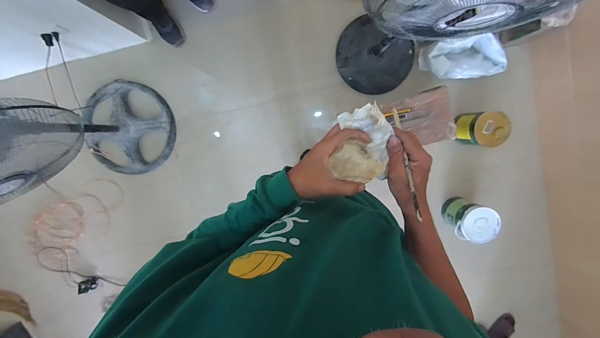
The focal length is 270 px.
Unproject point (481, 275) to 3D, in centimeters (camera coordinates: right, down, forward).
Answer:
(104.1, 61.2, 153.6)

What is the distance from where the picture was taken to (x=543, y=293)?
152.9 centimetres

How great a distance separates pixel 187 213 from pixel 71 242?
699 millimetres

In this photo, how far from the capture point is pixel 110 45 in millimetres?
1301

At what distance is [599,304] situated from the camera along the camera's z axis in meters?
1.37

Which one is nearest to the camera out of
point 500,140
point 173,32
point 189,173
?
point 500,140

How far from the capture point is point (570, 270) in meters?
1.46

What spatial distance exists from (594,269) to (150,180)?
238.8 cm

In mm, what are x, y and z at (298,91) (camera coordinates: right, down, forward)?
(-10, -415, 1442)

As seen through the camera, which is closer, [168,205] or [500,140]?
[500,140]

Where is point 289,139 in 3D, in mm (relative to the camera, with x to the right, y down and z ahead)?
(-60, -166, 1514)

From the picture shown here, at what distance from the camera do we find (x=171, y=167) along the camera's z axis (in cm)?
151.7

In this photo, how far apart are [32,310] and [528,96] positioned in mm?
3222

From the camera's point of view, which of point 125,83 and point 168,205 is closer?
point 125,83

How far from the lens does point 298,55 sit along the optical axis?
54.52 inches

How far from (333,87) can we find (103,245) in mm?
1626

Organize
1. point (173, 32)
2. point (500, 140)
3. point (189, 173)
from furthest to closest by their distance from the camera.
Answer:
point (189, 173)
point (173, 32)
point (500, 140)

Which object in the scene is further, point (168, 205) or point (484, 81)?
point (168, 205)

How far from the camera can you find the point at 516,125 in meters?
1.35

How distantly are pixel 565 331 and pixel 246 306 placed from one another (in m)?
2.23

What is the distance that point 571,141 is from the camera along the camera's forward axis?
4.285 feet

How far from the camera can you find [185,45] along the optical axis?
1378 millimetres

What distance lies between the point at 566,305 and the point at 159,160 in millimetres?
2424
